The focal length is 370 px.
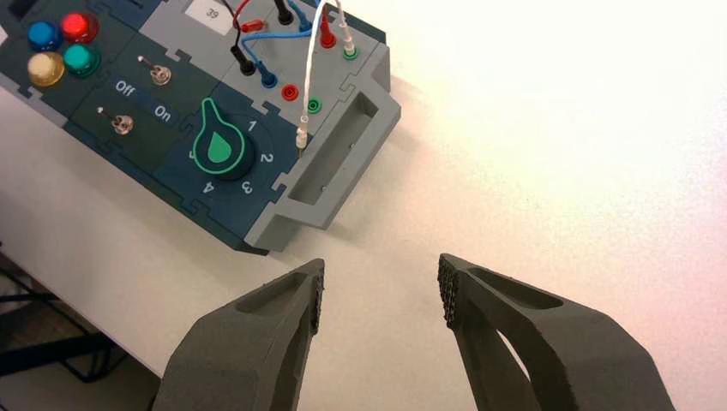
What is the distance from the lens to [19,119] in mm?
428

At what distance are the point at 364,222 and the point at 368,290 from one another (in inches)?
2.64

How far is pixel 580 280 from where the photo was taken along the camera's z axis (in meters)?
0.335

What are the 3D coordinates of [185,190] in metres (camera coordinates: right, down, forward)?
(-0.142, -0.014, 0.298)

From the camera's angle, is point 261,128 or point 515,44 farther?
point 515,44

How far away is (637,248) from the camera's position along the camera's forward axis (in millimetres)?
335

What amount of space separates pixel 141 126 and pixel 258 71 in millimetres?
113

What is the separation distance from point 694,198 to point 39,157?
0.688 metres

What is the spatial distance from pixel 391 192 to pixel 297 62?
0.490ft

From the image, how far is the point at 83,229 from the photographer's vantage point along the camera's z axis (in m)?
0.394

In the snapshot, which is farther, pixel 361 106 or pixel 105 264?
pixel 105 264

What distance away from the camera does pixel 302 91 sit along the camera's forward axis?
30.6cm

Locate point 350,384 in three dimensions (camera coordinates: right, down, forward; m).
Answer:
(-0.007, 0.164, 0.338)

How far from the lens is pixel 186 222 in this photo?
383 mm

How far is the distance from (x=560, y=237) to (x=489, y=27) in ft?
0.768

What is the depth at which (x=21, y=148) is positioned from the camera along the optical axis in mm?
420

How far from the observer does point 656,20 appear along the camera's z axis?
14.74 inches

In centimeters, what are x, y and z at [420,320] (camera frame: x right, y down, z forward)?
(5.9, 10.7, 34.2)

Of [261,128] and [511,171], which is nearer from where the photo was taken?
[261,128]

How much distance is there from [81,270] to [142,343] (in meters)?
0.107

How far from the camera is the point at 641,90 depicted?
0.363m
